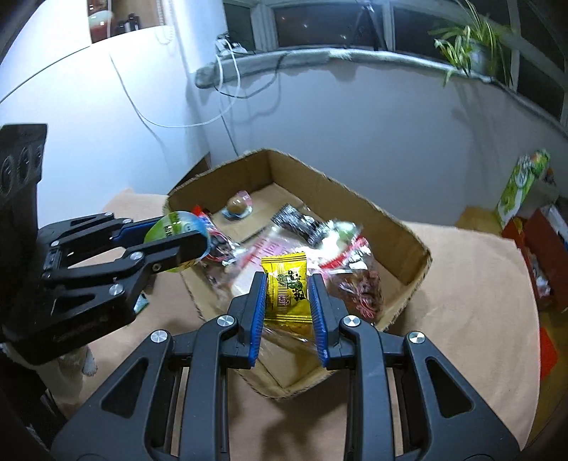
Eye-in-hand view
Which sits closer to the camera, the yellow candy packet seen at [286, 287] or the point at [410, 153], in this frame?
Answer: The yellow candy packet seen at [286, 287].
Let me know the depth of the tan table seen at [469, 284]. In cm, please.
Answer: Approximately 17.8 cm.
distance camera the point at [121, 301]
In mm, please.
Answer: Approximately 69 mm.
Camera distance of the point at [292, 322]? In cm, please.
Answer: Approximately 11.6 cm.
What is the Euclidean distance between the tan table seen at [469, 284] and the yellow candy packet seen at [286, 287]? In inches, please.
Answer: Approximately 8.7 in.
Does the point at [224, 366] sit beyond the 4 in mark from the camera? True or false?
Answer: False.
